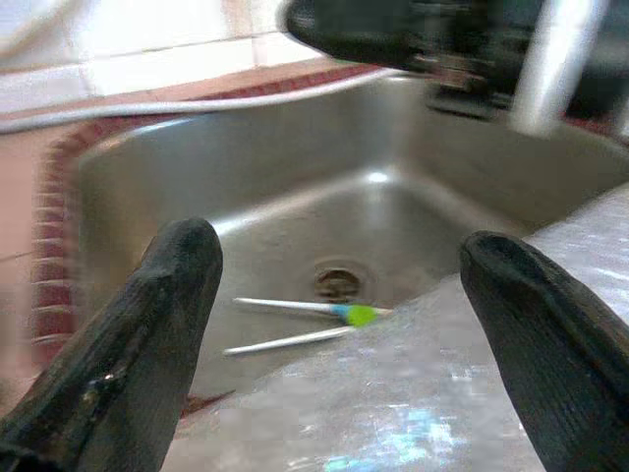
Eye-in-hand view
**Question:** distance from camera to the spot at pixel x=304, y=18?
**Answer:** 5.8 inches.

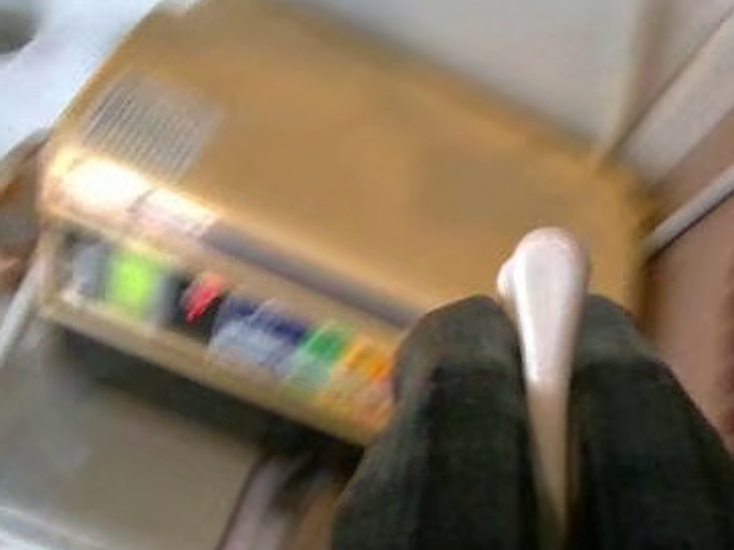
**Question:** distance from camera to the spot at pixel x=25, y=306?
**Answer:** 18.7 inches.

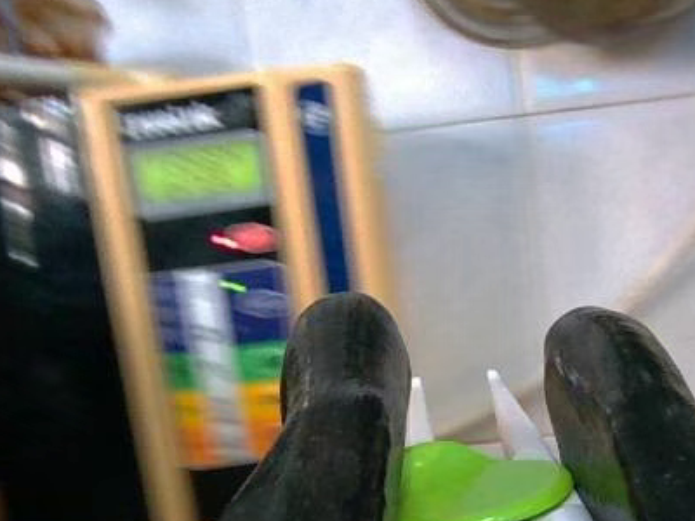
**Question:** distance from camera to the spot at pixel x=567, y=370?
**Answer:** 3.4 inches.

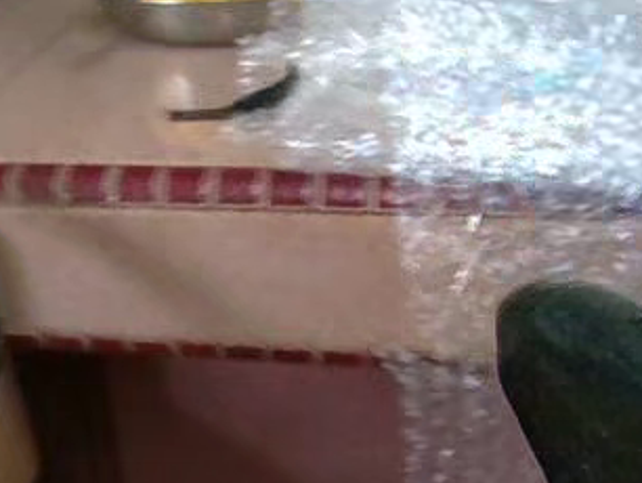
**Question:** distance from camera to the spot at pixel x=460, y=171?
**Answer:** 11.7 inches.

